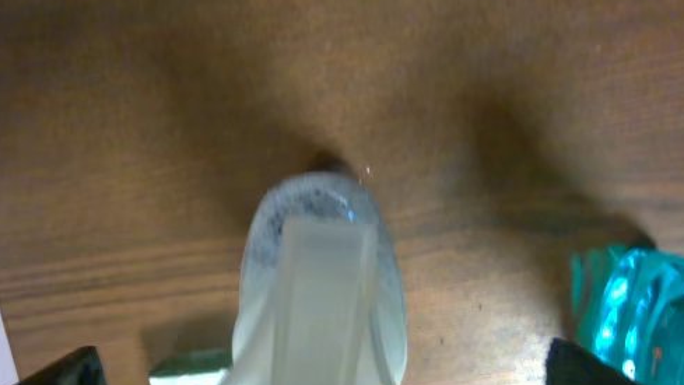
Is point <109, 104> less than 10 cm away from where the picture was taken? no
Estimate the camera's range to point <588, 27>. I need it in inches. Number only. 8.7
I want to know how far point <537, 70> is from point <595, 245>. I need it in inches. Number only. 3.5
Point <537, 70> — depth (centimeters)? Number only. 22.2
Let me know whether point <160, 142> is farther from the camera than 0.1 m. yes
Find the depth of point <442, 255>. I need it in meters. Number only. 0.229
